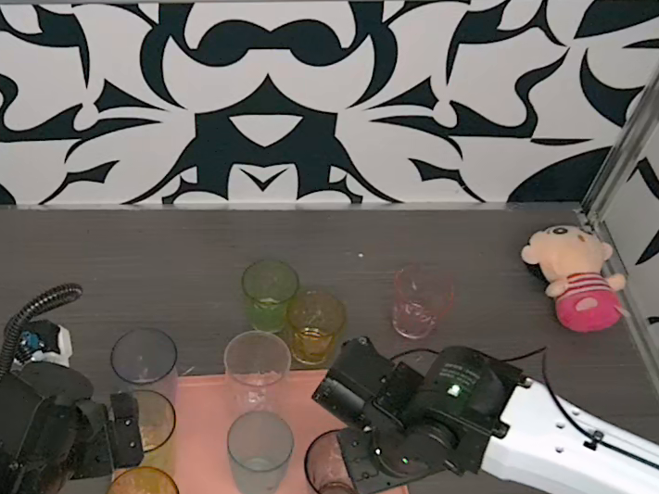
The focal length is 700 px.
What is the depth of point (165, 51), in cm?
105.4
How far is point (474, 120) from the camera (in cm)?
115.9
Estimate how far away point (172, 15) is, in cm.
100.9
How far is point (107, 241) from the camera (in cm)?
125.3
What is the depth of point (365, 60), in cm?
107.1
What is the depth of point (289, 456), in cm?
82.5
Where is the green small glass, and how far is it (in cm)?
(270, 290), 108.9 cm
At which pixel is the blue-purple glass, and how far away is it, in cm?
(143, 357), 88.0 cm
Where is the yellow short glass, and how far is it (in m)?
(315, 317), 1.041 m
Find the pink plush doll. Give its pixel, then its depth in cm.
(573, 262), 107.9 cm
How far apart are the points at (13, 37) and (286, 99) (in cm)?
42.4
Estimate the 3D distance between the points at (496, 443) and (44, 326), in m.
0.387
